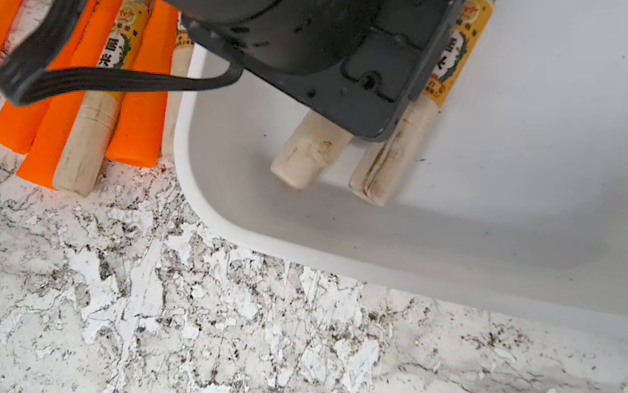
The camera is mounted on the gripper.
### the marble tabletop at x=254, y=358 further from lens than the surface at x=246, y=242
Yes

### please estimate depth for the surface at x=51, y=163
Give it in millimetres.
I'd estimate 300 mm.

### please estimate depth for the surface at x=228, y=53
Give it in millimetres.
Looks like 163 mm.

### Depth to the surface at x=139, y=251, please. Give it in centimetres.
Somewhere near 30.0 cm.

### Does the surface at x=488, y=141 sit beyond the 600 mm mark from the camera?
No

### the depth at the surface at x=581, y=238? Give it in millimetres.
Around 271 mm.

